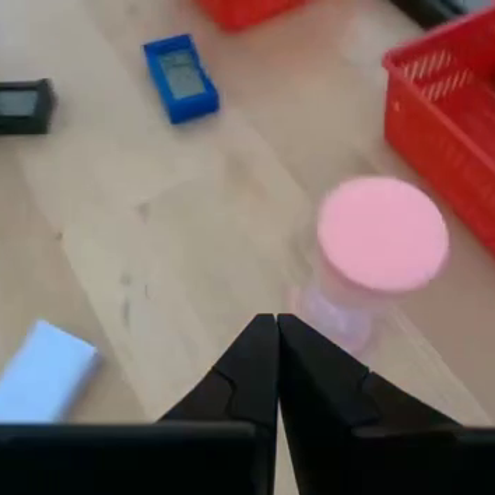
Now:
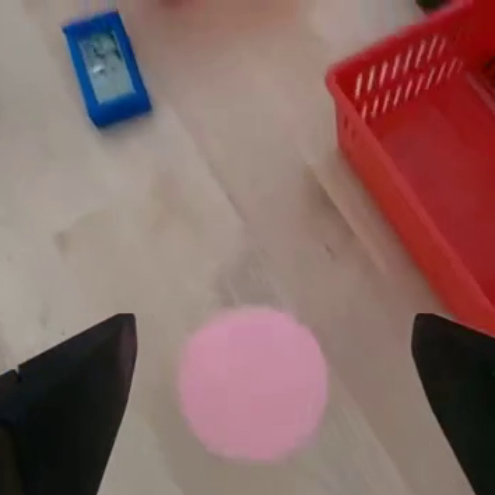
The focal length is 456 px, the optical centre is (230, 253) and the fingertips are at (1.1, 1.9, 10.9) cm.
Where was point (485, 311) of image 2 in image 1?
out of view
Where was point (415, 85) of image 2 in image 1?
[445, 85]
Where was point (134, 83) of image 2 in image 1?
[206, 85]
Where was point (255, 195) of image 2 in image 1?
[314, 173]
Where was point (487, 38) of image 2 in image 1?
[492, 52]
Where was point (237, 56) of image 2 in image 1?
[288, 72]
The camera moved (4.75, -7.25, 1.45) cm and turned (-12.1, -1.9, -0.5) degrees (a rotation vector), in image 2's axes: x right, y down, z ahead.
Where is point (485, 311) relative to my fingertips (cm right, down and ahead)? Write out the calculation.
Match in image 1: out of view, so can't triangulate
Estimated depth: about 17.3 cm
Right of the camera = (x - centre x) * depth / focal length = (485 - 230) * 17.3 / 456 = 9.7 cm
Down from the camera = (y - centre y) * depth / focal length = (311 - 253) * 17.3 / 456 = 2.2 cm
Offset = (right, down, depth) - fingertips = (9.7, 2.2, 17.3) - (1.1, 1.9, 10.9) = (8.6, 0.3, 6.4) cm
Between the fingers? no
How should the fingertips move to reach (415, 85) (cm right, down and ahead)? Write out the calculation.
Match in image 1: (445, 85)
Lens distortion: small
Without the rotation = (445, 85) rotated by (12.1, 1.9, 0.5) degrees = (491, -38)
Parallax in y = -38 - 85 = -123 px
Pixels from centre = -38 - 253 = -291 px
Depth = (focal length * move down - pixels from centre * move ahead) / parallax = (456 * (-7.25) - (-291) * 1.45) / (-123) = (-3306 - (-421.95)) / (-123) = -2884.05 / (-123) = 23.4 cm
Right of the camera = (x - centre x) * depth / focal length = (415 - 230) * 23.4 / 456 = 9.5 cm
Down from the camera = (y - centre y) * depth / focal length = (85 - 253) * 23.4 / 456 = -8.6 cm
Offset = (right, down, depth) - fingertips = (9.5, -8.6, 23.4) - (1.1, 1.9, 10.9) = (8.4, -10.5, 12.5) cm
Between the fingers? no
